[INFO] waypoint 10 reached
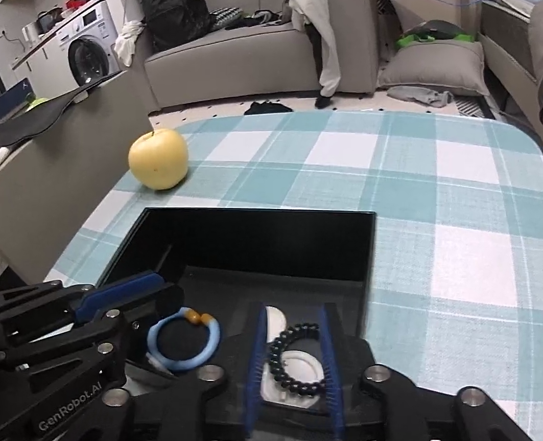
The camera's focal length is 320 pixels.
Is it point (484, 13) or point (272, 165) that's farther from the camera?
Point (484, 13) is further away.
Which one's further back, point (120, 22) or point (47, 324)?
That's point (120, 22).
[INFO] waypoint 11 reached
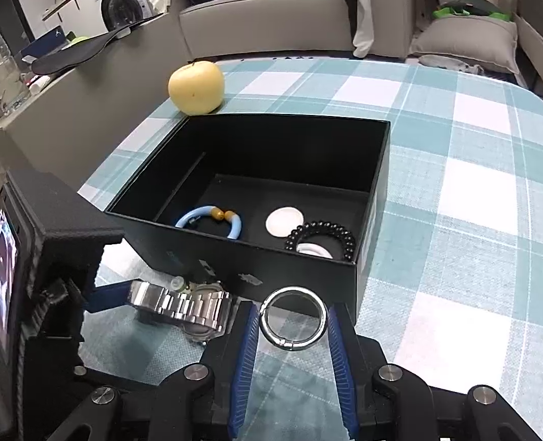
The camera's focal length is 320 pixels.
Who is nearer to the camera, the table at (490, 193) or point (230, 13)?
The table at (490, 193), by the look of it.
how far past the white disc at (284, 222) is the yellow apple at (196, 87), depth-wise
I'd say 4.5 in.
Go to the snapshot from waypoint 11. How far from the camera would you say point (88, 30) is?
Maybe 76.1 in.
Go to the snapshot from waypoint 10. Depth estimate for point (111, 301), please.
6.0 in or so.
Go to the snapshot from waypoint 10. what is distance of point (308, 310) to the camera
It's roughly 8.6 in from the lens.
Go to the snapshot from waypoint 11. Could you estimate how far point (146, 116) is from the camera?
I'd say 19.6 in.
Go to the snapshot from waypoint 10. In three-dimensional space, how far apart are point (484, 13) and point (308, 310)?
They're about 65.0 in apart.
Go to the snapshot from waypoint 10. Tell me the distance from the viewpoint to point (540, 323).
Looks like 6.2 in.
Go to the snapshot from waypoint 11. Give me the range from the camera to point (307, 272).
Estimated at 6.0 in.
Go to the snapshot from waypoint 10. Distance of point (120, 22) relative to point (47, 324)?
Roughly 80.2 in in a straight line.
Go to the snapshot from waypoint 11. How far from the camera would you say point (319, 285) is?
Point (319, 285) sits about 6.2 in away.
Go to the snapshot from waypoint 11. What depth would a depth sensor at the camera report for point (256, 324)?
It's roughly 4.4 in from the lens.
